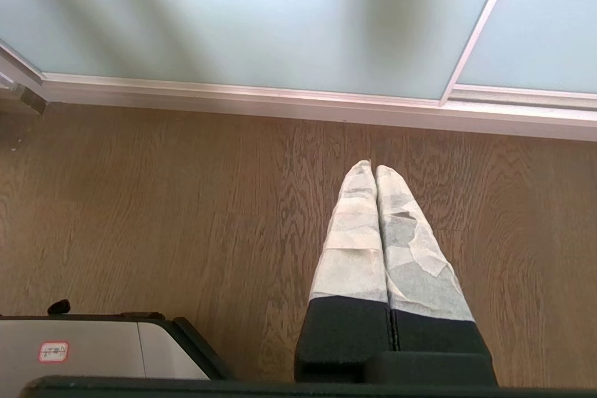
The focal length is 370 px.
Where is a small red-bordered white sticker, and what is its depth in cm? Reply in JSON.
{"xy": [55, 349], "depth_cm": 41.1}
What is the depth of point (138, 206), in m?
0.719
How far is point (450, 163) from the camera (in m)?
0.754
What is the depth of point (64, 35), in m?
0.602
